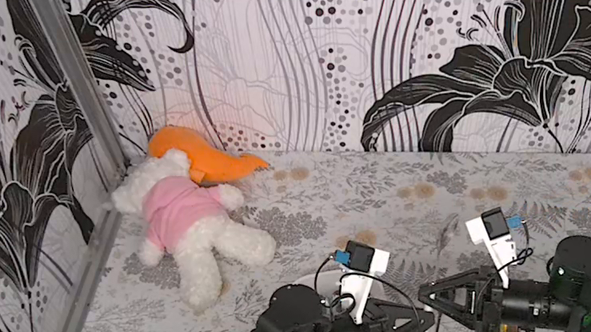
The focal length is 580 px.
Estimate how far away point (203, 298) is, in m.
0.986
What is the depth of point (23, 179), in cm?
94.5
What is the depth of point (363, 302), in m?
0.686
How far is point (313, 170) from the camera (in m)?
1.222
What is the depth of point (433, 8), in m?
1.019
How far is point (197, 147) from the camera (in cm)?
115.9
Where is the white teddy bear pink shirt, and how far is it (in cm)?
(188, 218), 103.0 cm
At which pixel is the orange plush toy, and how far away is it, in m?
(209, 166), 1.160 m
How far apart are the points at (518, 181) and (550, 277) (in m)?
0.555
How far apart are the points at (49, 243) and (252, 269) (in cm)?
35.2
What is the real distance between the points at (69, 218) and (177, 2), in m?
0.444
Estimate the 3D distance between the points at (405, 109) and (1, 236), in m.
0.744
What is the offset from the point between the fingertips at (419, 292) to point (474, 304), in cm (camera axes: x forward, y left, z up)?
-3.9, -6.3, -0.9
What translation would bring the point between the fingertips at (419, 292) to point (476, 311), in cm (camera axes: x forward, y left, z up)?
-3.8, -6.5, -1.8
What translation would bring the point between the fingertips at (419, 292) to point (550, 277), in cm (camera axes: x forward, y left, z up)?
-7.2, -14.4, 2.7
